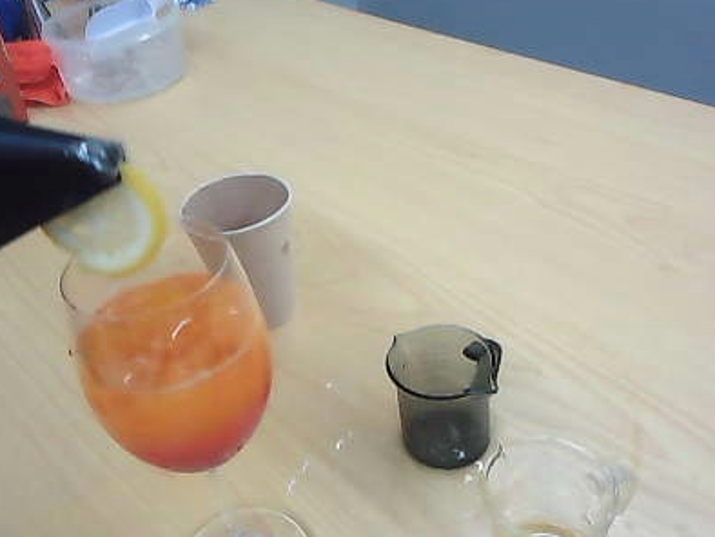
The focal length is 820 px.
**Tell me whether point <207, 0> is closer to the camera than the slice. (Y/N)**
N

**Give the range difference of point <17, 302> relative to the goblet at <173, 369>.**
About 13.1 in further away.

